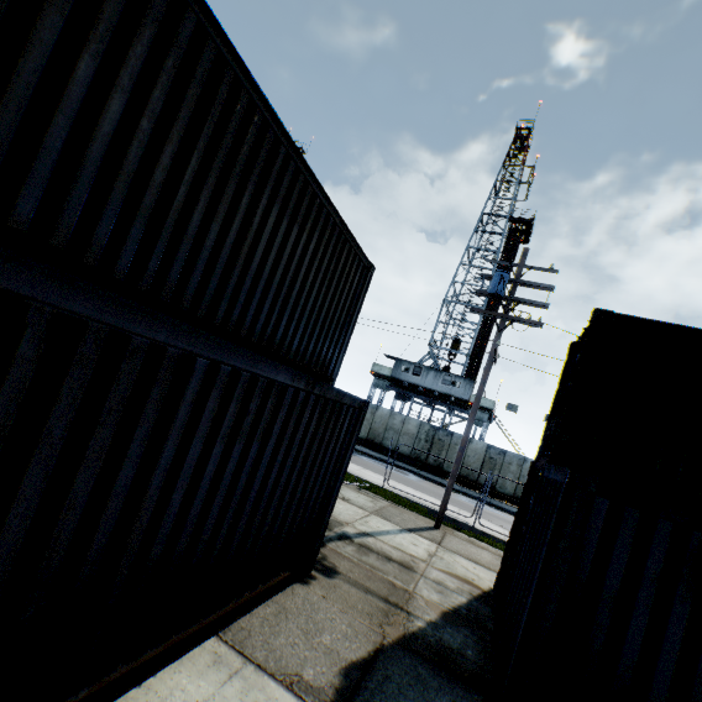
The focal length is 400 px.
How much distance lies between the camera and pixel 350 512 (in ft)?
36.0

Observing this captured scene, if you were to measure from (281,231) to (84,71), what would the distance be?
9.79 feet

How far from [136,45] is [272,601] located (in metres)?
6.32

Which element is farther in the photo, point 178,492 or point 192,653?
point 192,653

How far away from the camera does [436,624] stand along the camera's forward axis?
626 centimetres

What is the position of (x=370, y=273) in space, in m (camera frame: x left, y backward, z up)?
(-0.42, -9.10, 1.75)

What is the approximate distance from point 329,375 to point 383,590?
423cm

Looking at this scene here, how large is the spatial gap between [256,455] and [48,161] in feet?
10.2

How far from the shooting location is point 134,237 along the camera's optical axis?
3.79 metres

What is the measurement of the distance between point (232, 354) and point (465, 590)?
777 cm

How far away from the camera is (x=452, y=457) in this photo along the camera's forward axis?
28722 mm

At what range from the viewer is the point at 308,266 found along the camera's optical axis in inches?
268

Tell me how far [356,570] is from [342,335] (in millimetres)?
4685

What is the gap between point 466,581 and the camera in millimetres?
8781

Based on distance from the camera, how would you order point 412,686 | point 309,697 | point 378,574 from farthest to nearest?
point 378,574 → point 412,686 → point 309,697

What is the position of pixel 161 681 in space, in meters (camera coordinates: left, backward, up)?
(1.68, -3.34, -2.93)

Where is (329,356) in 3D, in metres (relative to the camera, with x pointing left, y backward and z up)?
(0.47, -8.44, -0.13)

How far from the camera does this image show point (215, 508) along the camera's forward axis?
3.68m

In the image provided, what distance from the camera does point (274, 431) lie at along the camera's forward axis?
431 cm

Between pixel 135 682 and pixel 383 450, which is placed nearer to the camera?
pixel 135 682

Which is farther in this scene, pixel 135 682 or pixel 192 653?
pixel 192 653

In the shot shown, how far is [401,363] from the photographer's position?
35321 millimetres

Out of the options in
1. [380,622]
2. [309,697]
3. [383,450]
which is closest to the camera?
[309,697]
